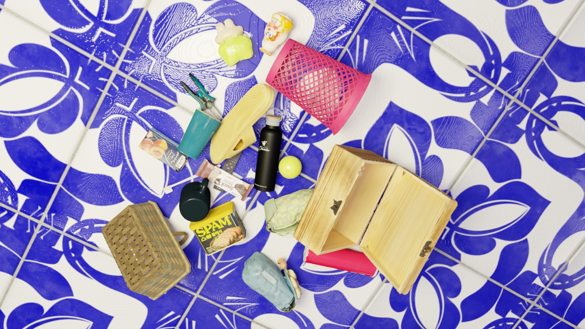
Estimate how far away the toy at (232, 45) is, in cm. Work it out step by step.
Endpoints: (226, 19), (243, 60)
Real size ≈ 11.7 cm
Size in pixels = √((243 - 226)² + (60 - 19)²) = 44 px
Focal length ≈ 420 px
Distance = focal length × real size / size in pixels = 420 × 11.7 / 44 = 111.7 cm
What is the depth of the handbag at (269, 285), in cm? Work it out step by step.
Endpoints: (245, 260), (296, 300)
Real size ≈ 19.1 cm
Size in pixels = √((296 - 245)² + (300 - 260)²) = 65 px
Distance = focal length × real size / size in pixels = 420 × 19.1 / 65 = 123.4 cm
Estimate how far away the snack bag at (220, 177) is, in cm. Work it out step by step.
Endpoints: (199, 166), (248, 193)
Real size ≈ 15.8 cm
Size in pixels = √((248 - 199)² + (193 - 166)²) = 56 px
Distance = focal length × real size / size in pixels = 420 × 15.8 / 56 = 118.5 cm
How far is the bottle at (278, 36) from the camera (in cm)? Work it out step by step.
Endpoints: (285, 14), (265, 54)
Real size ≈ 11.4 cm
Size in pixels = √((285 - 265)² + (54 - 14)²) = 45 px
Distance = focal length × real size / size in pixels = 420 × 11.4 / 45 = 106.4 cm
